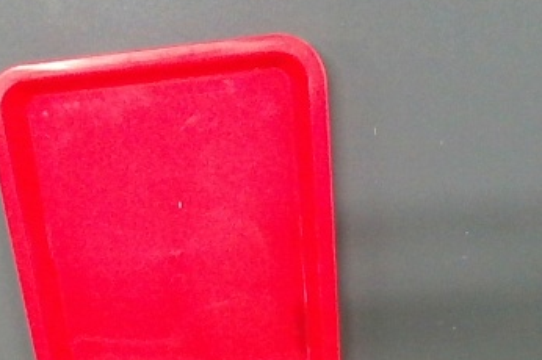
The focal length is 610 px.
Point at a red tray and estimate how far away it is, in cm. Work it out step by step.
Pixel: (169, 237)
Edges: (15, 252), (334, 228)
Span in pixels = sqrt((334 - 15)^2 + (252 - 228)^2) = 320 px
True span ≈ 26.7 cm
Depth = focal length * true span / span in pixels = 610 * 26.7 / 320 = 50.9 cm
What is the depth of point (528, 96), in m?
0.47
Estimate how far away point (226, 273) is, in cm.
52.5
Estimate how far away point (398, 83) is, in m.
0.47
